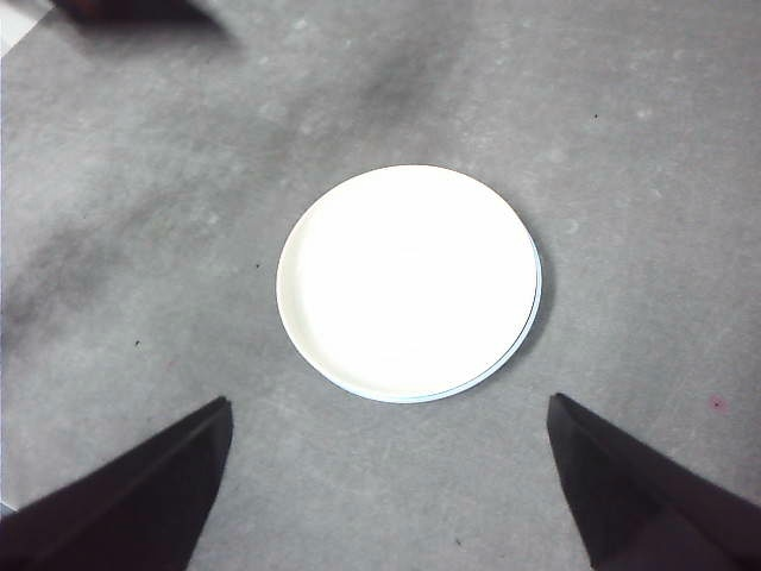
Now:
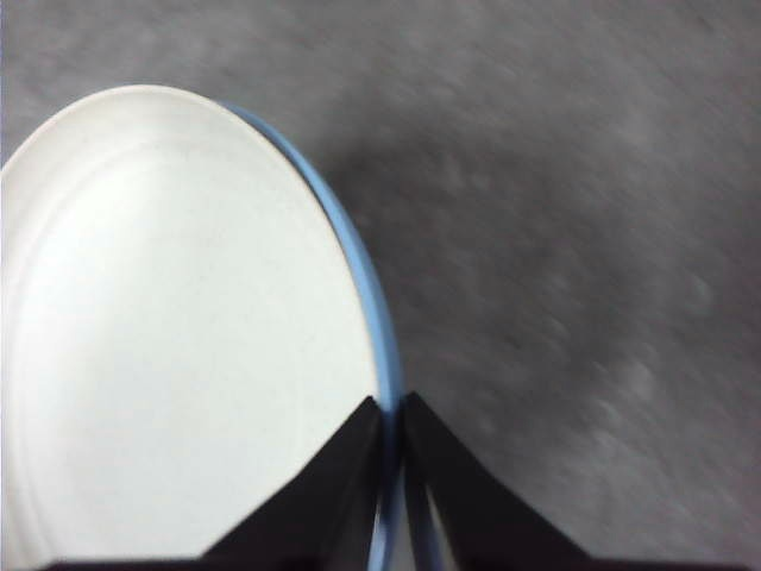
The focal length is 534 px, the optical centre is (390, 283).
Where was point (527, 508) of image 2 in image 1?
on the gripper
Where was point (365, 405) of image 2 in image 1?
on the gripper
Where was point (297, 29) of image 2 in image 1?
[368, 70]
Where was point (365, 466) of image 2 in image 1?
on the gripper
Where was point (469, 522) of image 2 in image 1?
on the gripper
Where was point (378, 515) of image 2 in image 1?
on the gripper
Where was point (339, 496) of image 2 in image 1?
on the gripper
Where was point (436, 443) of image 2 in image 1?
on the gripper
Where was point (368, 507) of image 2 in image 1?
on the gripper
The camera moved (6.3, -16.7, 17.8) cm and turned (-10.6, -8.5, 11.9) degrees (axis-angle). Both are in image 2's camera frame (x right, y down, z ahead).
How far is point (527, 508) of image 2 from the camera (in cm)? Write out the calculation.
Match in image 1: it moves with the camera, so can't triangulate
Estimated depth ≈ 7.7 cm
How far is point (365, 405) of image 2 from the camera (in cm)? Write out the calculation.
Match in image 1: it moves with the camera, so can't triangulate
Estimated depth ≈ 11.4 cm
